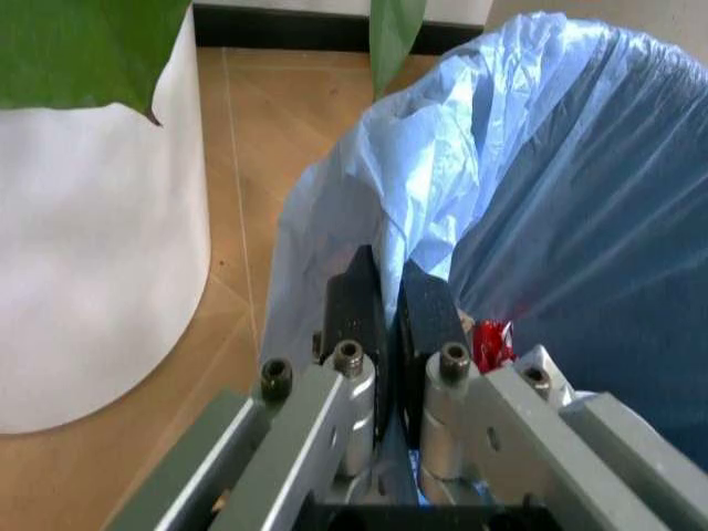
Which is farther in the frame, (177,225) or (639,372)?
(177,225)

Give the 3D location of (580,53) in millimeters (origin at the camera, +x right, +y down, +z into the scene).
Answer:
(95, -66, 147)

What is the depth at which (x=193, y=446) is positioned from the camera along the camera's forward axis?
7.0 cm

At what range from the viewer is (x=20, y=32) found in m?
0.096

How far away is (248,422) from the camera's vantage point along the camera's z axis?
0.078 meters

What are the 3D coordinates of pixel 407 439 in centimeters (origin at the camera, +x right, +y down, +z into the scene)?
(1.6, 3.7, 10.1)

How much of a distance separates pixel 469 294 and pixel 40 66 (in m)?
0.247

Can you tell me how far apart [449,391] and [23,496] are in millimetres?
448

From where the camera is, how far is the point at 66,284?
26.2 centimetres

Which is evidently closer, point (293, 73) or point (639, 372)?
point (639, 372)

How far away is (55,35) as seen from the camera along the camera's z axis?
0.103 meters

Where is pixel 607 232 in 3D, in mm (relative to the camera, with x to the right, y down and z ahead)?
(148, -15, 204)

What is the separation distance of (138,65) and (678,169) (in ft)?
0.786

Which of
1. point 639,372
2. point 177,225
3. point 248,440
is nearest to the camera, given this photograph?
point 248,440

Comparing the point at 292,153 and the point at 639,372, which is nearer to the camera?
the point at 639,372

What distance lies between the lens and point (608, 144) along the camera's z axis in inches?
6.99

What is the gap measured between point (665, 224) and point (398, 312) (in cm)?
17.5

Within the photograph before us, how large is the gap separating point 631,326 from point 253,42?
725 millimetres

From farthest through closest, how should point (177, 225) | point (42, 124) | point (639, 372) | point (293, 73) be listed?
1. point (293, 73)
2. point (177, 225)
3. point (639, 372)
4. point (42, 124)

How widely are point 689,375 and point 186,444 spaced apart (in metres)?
0.264

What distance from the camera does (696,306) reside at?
0.635 feet

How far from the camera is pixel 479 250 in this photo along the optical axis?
0.781ft

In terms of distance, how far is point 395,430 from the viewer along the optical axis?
0.342 feet
